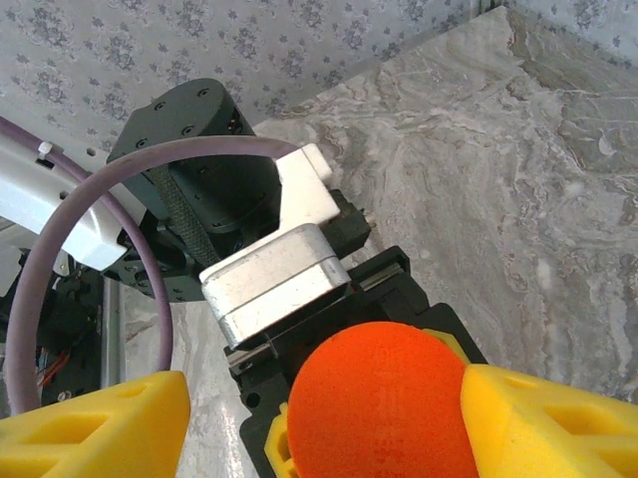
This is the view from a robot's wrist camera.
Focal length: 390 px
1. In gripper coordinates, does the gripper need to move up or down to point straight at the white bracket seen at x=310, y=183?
In the gripper frame, pointing straight at the white bracket seen at x=310, y=183 requires the gripper to move up.
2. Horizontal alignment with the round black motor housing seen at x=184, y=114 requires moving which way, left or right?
I'm going with left.
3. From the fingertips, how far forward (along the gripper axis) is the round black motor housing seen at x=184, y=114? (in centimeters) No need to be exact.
Looks like 12 cm.
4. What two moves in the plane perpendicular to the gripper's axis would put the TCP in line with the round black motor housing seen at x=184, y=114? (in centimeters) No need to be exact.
Move the gripper 6 cm left and 5 cm up.
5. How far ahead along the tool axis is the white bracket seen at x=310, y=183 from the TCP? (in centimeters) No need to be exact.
About 6 cm.
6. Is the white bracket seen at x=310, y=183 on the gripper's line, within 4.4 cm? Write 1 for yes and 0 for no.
1
